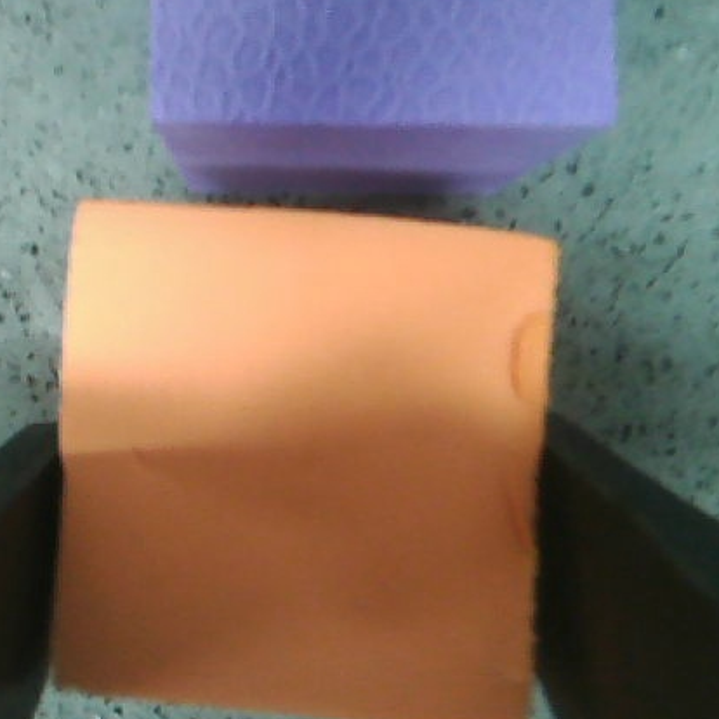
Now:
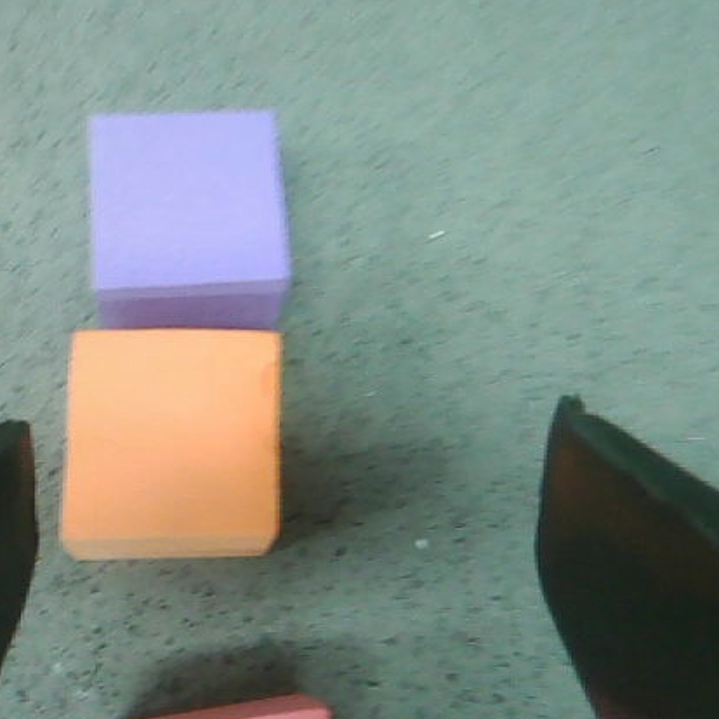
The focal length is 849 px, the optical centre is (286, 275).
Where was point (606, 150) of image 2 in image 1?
out of view
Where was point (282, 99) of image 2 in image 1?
out of view
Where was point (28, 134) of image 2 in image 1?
out of view
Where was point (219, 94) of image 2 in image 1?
out of view
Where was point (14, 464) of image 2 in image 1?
on the gripper
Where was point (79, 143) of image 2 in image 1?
out of view
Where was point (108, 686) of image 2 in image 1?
out of view
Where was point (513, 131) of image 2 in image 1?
out of view
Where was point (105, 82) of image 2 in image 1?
out of view
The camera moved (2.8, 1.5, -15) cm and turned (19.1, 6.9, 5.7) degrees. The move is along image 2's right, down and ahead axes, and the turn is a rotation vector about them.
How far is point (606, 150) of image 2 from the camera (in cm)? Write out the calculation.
Same point in image 1: out of view, so can't triangulate
Depth: about 36.8 cm
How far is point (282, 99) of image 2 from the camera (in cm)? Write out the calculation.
Same point in image 1: out of view, so can't triangulate
Depth: about 36.0 cm
